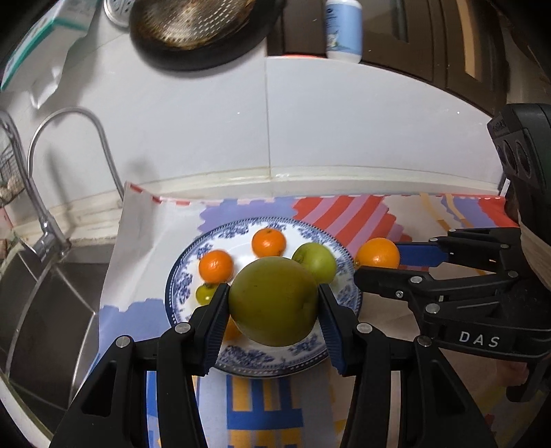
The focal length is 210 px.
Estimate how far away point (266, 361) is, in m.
0.155
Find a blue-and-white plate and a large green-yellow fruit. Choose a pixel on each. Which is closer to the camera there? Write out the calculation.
Blue-and-white plate: at (241, 356), depth ≈ 15.9 cm
Large green-yellow fruit: at (272, 299), depth ≈ 8.9 cm
Depths: 8.9 < 15.9
Closer: large green-yellow fruit
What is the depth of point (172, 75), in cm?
22.3
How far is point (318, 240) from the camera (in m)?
0.271
